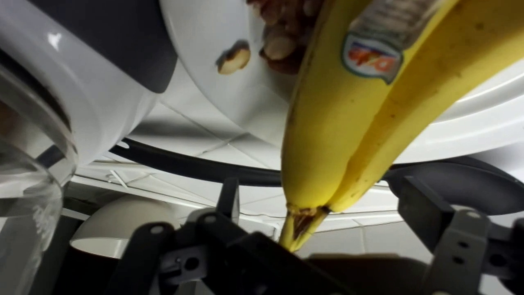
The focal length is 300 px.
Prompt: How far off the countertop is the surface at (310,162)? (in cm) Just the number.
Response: 6.0

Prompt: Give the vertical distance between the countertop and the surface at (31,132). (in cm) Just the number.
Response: 7.1

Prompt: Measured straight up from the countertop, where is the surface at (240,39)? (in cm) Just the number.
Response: 2.0

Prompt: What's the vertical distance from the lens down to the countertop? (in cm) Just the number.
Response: 12.0

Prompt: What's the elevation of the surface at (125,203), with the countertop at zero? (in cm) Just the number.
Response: 1.6

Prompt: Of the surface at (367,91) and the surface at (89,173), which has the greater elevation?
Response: surface at (367,91)

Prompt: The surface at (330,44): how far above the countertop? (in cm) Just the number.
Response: 4.0

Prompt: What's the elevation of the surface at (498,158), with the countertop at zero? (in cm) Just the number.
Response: 0.0

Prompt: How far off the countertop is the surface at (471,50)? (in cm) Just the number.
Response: 4.7

